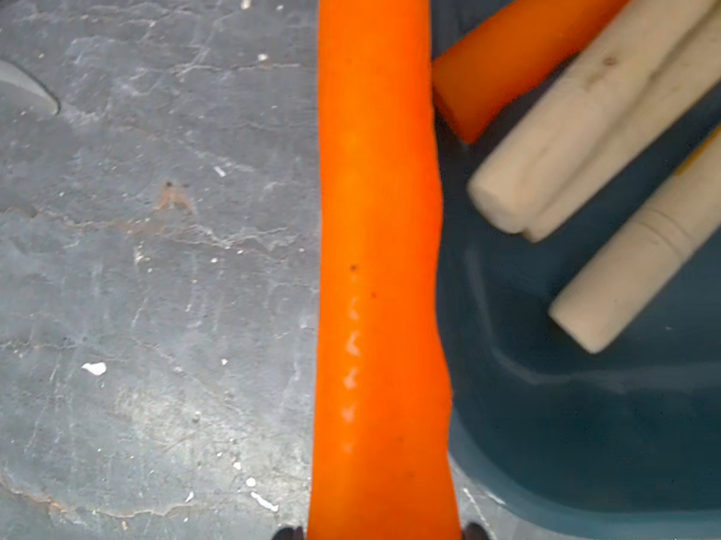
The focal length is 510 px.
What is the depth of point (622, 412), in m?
0.193
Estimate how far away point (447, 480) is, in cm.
8.2
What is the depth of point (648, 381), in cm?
19.9
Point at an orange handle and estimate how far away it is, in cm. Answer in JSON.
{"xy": [544, 28], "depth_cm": 18.6}
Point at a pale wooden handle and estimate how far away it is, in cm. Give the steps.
Position in the image: (554, 138)
Edges: (592, 43), (644, 88)
Apparent size = sqrt((644 - 592)**2 + (88 - 43)**2) = 69 px
Actual size ~ 2.1 cm
Depth = focal length * actual size / apparent size = 510 * 2.1 / 69 = 15.5 cm
